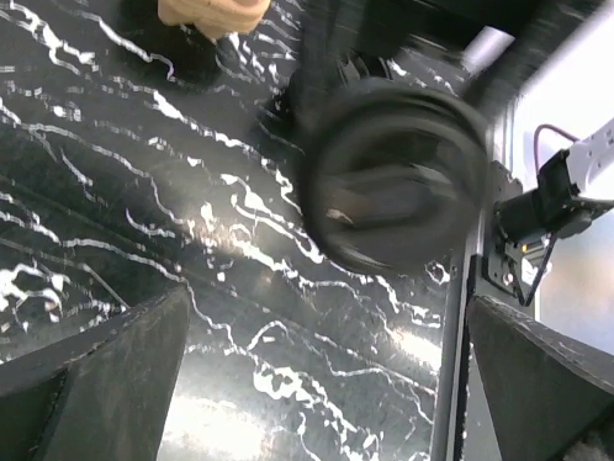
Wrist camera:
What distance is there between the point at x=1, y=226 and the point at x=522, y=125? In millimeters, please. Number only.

751

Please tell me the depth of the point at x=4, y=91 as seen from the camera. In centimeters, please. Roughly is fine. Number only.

36

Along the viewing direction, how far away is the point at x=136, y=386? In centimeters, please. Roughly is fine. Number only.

11

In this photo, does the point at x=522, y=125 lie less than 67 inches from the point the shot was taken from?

yes

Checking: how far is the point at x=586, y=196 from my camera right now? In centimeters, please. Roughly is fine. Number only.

51

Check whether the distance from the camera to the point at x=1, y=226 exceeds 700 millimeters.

no

